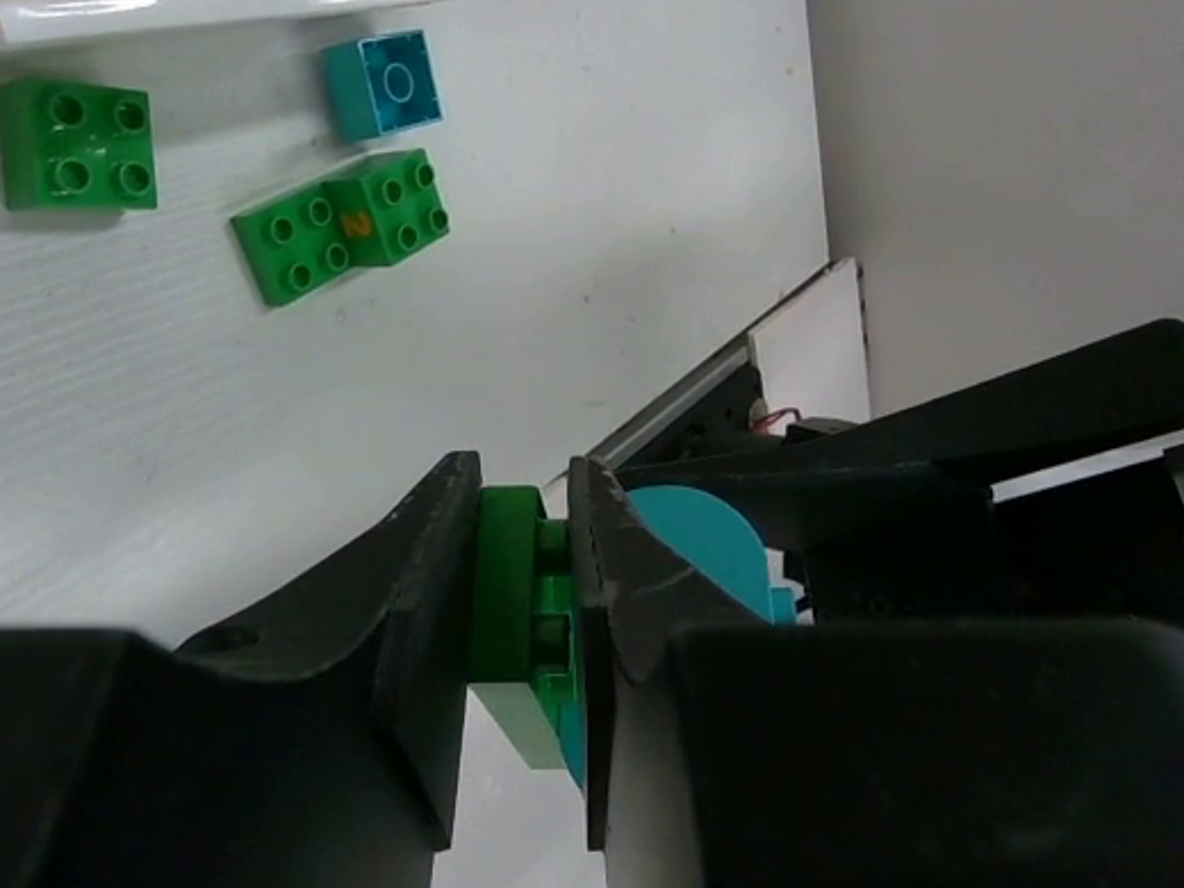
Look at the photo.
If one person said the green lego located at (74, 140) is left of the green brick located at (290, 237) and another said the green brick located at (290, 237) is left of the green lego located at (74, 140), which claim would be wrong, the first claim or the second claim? the second claim
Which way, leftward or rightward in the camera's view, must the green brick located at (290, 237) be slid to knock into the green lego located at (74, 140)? leftward
